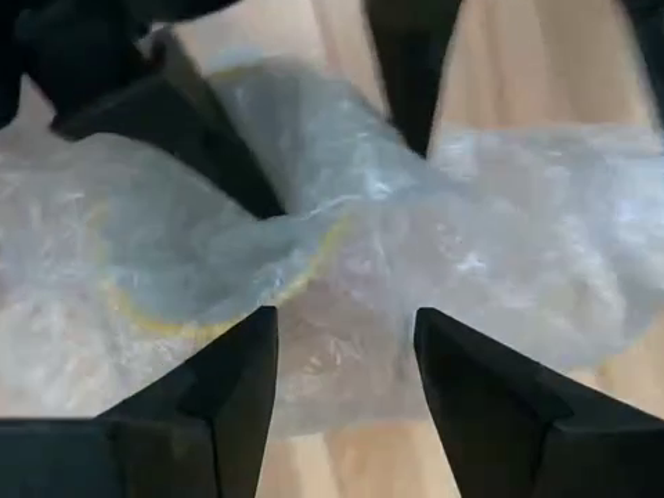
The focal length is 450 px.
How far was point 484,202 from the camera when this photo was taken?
20.8 cm

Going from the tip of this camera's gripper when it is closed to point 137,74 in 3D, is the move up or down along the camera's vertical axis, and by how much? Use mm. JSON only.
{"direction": "up", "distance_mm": 58}

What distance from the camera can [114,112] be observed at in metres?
0.096

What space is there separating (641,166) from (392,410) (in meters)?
0.160

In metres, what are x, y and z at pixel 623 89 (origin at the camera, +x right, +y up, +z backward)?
(0.136, 0.075, -0.216)

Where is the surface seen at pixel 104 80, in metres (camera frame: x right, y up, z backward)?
(-0.049, 0.036, -0.093)

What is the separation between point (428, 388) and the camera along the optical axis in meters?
0.100

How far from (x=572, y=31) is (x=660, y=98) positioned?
0.168 ft

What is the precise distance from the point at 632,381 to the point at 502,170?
0.365ft

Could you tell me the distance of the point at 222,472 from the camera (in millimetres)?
61

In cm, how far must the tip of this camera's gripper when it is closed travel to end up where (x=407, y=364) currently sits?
11.0

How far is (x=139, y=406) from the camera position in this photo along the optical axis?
0.196 ft

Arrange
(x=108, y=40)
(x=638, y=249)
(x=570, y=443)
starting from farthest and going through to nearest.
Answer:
1. (x=638, y=249)
2. (x=108, y=40)
3. (x=570, y=443)

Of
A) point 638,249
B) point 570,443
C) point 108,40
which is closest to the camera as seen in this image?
point 570,443

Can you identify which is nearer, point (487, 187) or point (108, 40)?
point (108, 40)

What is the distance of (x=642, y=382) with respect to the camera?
0.674 ft

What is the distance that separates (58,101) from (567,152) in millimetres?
207

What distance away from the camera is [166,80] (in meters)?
0.095

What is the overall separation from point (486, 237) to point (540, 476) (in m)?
0.155

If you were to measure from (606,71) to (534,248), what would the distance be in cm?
9.3

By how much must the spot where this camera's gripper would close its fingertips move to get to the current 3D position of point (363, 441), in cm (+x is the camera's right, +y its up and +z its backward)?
(1.0, -7.5, -11.1)

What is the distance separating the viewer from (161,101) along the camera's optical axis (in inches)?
3.91

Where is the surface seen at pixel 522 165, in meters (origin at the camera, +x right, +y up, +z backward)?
(0.089, 0.039, -0.214)

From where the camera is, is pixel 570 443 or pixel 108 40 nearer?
pixel 570 443

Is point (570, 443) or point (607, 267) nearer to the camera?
point (570, 443)

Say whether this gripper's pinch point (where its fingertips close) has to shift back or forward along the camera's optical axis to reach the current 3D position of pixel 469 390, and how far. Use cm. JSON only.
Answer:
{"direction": "back", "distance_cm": 2.9}

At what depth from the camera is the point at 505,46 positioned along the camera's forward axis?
224 mm
